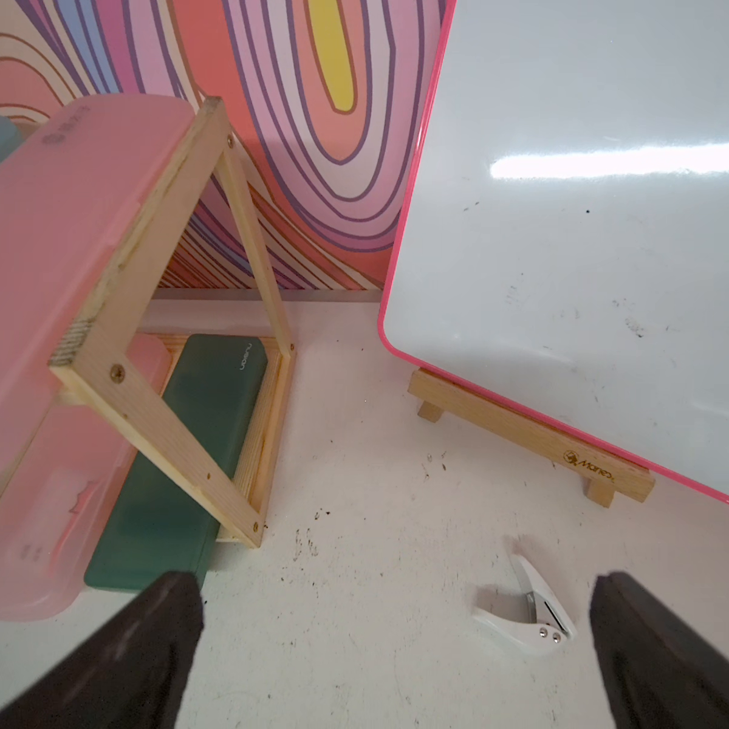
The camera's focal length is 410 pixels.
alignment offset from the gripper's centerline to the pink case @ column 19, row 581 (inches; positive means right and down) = (-10.1, 6.0)
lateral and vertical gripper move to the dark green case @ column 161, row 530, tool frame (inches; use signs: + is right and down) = (-6.6, 5.2)
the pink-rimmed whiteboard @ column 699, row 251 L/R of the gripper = right
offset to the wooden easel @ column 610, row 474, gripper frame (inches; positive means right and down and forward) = (5.9, 4.5, 6.8)
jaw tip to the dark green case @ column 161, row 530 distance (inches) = 10.0
